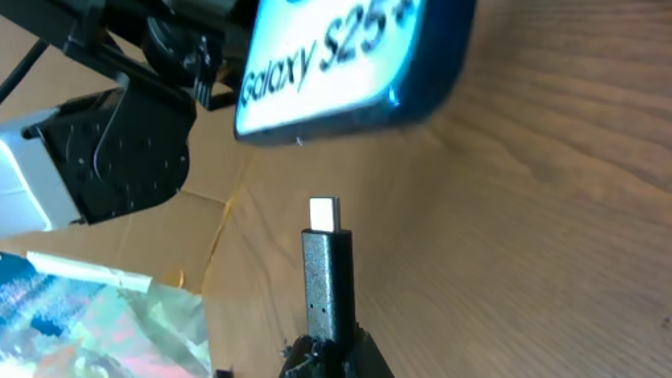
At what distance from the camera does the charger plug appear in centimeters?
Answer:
8.8 cm
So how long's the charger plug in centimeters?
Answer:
3.0 cm
